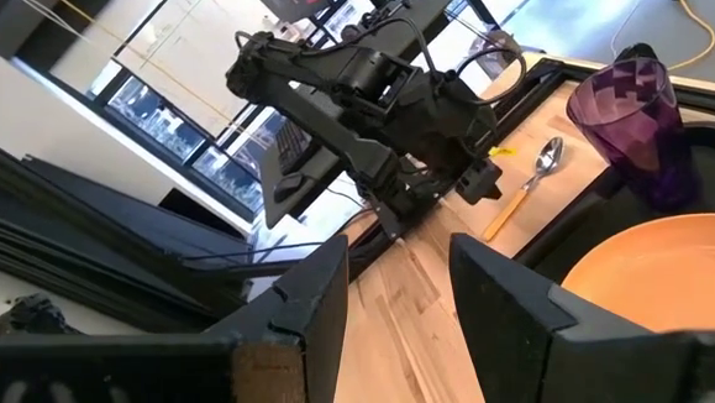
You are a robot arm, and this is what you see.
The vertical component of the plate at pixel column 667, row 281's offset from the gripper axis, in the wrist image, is 18 cm down.
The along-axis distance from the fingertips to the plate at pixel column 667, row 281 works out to 24 cm.
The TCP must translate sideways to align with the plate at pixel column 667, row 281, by 29 cm to the right.
